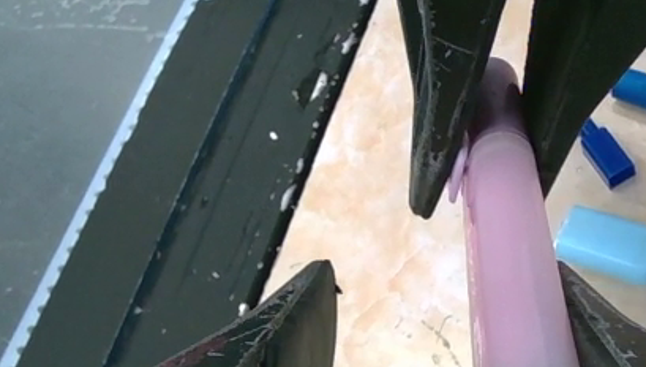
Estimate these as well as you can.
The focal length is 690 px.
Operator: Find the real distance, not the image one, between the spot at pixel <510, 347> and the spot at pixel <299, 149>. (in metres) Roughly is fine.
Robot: Around 0.27 metres.
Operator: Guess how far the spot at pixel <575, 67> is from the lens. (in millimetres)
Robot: About 123 millimetres.
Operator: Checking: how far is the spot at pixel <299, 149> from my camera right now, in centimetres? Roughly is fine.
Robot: Roughly 36 centimetres from the viewpoint.
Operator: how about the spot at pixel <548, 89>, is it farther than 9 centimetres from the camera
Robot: Yes
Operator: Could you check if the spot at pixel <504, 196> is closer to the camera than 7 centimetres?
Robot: No
